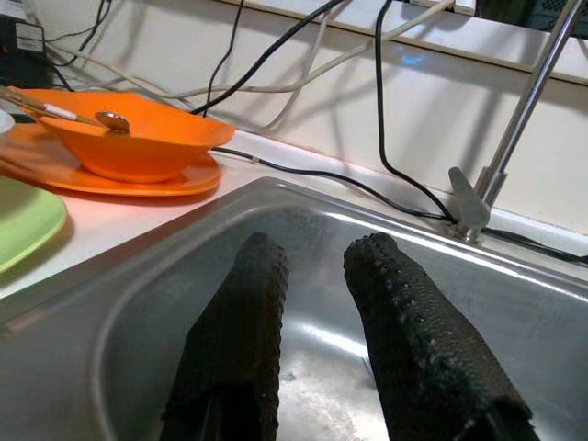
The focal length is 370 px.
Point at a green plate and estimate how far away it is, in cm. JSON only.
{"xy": [33, 213], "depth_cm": 23.7}
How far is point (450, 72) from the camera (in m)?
0.448
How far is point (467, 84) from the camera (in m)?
0.447
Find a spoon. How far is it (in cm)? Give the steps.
Position in the image: (117, 123)
Edge pixels: (95, 113), (129, 130)
Apparent size = √((129 − 95)² + (130 − 113)²) = 38 px
Actual size ≈ 2.8 cm
Distance = focal length × actual size / apparent size = 370 × 2.8 / 38 = 27.3 cm
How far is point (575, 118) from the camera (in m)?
0.424
